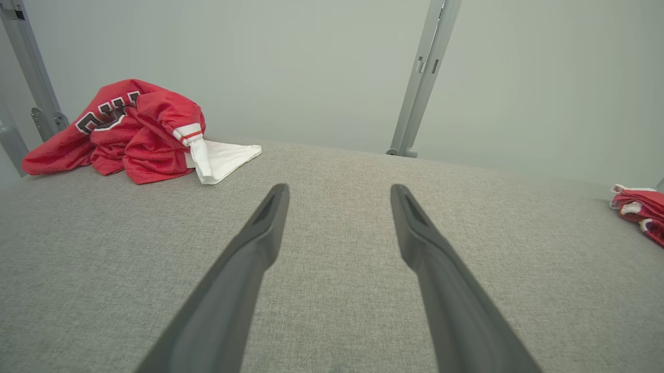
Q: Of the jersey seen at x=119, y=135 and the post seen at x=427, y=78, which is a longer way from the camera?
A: the post
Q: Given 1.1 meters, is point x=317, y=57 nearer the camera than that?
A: yep
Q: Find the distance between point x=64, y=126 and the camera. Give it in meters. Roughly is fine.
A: 0.70 meters
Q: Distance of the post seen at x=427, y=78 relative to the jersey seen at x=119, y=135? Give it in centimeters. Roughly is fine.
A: 67 centimeters
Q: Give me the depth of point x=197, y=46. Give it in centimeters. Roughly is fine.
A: 62 centimeters
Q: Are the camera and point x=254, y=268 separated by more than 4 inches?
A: nope
